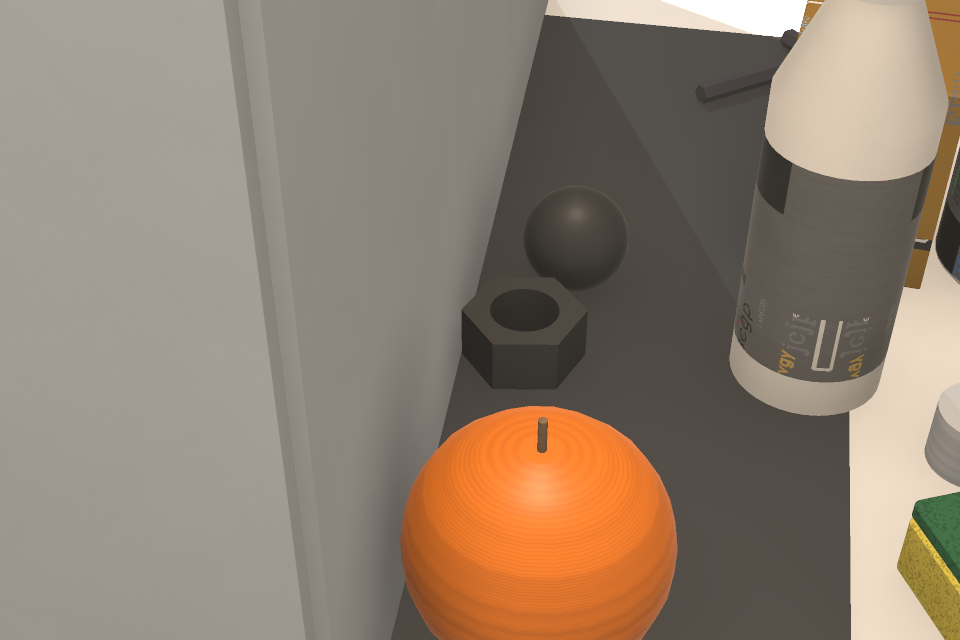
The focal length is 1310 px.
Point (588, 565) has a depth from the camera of 31.9 cm.
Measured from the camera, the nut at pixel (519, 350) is 44.4 cm away.
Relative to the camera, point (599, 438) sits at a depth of 34.0 cm.
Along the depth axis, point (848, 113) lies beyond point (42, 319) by 14.4 cm.
